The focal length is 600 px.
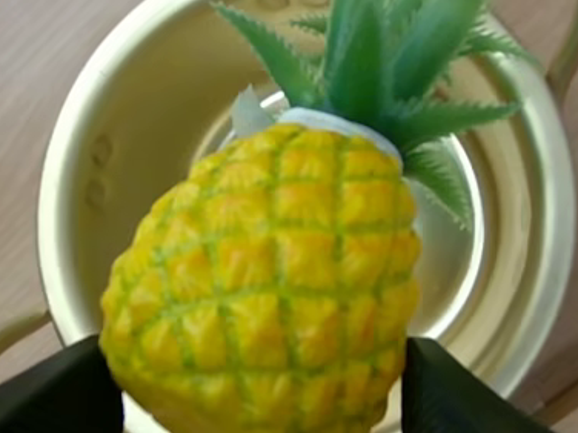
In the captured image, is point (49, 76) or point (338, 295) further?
point (49, 76)

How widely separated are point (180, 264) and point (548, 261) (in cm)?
9.7

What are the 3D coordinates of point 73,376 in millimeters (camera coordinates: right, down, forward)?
(-37, 28, 106)

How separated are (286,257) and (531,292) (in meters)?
0.08

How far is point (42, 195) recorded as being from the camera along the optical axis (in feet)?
0.66

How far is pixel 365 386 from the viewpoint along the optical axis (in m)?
0.10

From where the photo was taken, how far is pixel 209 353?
9.5cm

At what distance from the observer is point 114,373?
11.1 centimetres

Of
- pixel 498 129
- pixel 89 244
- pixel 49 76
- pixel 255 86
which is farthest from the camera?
pixel 49 76

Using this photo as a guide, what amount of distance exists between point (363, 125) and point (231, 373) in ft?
0.19

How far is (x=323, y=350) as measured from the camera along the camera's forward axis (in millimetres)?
95

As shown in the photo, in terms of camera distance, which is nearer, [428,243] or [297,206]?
[297,206]

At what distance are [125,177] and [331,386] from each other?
0.15 m

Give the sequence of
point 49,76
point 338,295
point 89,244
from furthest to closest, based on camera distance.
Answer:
point 49,76
point 89,244
point 338,295

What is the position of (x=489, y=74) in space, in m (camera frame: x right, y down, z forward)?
(0.055, -0.039, 0.160)

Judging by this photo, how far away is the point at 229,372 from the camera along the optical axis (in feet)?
0.31

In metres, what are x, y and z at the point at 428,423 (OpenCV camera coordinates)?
(0.024, 0.035, 0.101)

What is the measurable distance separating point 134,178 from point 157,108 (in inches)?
1.10

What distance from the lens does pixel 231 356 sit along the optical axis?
0.311ft

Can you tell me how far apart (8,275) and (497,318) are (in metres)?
0.23

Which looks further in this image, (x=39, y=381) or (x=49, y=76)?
(x=49, y=76)

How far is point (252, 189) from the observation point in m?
0.10

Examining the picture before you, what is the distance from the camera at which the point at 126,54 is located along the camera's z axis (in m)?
0.20
